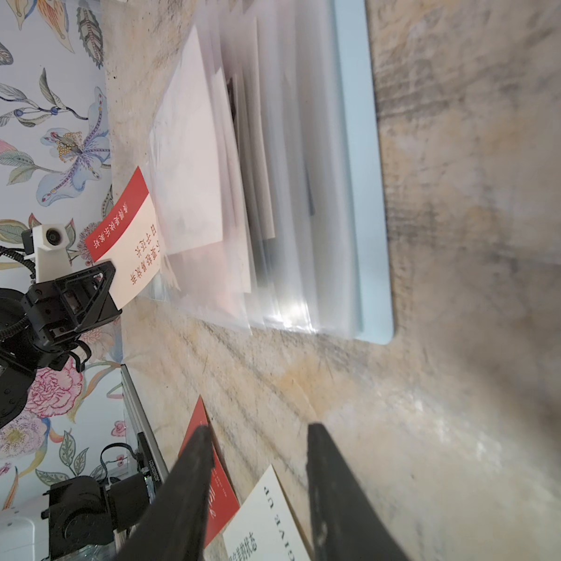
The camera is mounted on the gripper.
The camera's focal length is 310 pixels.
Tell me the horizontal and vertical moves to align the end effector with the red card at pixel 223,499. Left: 31 mm, down: 198 mm.
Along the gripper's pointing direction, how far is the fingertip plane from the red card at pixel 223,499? 96 mm.
